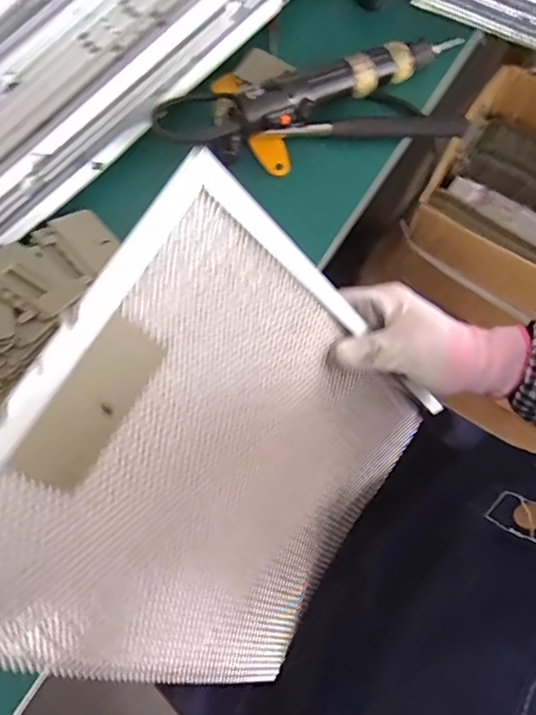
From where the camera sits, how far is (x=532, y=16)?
50.4cm

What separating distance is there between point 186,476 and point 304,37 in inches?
19.78

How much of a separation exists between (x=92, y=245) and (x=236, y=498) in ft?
0.860

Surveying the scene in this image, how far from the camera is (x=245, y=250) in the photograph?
0.306m

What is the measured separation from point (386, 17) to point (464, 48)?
0.093 meters

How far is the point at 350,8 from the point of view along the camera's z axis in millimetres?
564

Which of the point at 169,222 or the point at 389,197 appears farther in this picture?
the point at 389,197

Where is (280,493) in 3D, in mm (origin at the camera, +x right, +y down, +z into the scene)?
(10, 102, 410)

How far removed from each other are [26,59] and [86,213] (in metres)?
0.144

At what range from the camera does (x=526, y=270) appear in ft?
1.968

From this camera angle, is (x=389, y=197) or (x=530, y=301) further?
(x=389, y=197)

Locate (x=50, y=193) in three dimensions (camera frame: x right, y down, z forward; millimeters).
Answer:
(-194, -146, 478)

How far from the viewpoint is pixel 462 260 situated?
0.640m

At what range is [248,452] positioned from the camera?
1.256ft

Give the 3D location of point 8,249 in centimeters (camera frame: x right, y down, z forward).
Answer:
(-22.2, -9.3, 46.2)

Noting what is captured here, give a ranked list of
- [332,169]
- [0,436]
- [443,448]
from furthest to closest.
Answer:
[332,169], [443,448], [0,436]

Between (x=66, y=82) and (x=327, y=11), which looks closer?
(x=66, y=82)

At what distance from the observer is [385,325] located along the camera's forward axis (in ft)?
1.301

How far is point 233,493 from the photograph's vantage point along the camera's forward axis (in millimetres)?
386

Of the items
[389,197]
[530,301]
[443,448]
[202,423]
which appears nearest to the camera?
[202,423]

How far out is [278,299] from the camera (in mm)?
337

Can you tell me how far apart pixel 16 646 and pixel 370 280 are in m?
0.613

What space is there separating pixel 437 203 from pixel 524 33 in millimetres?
208
